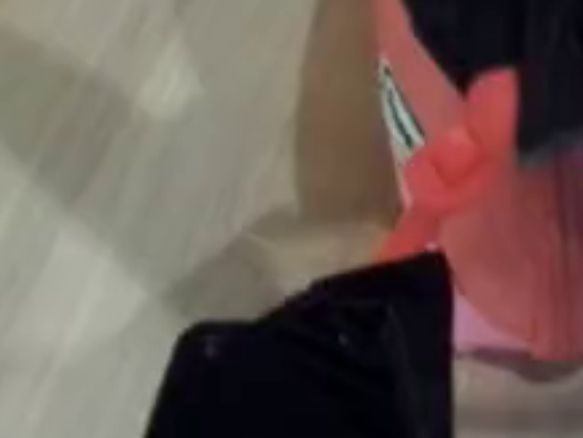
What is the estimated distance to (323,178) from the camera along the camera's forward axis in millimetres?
303

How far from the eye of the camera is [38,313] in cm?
29.2

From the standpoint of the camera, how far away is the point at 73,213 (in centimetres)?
30.5

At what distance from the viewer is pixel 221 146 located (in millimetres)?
312

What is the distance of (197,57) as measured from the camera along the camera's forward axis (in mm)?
327

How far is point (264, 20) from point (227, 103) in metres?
0.04

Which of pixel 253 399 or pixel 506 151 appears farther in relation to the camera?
pixel 506 151

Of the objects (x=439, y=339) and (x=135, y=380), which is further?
(x=135, y=380)

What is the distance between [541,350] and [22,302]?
14.7cm

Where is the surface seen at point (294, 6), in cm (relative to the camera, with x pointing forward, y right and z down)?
(33.4, 0.2, -7.2)

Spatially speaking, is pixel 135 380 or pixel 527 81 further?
pixel 135 380

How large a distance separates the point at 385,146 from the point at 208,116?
57 millimetres

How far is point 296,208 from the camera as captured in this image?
11.79 inches

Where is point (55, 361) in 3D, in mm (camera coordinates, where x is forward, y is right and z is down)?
(285, -64, 39)

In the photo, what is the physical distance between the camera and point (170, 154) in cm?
31.2

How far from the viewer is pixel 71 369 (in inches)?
11.15

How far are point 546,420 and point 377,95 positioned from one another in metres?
0.12

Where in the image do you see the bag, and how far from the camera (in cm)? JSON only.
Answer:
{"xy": [578, 240], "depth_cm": 22.2}
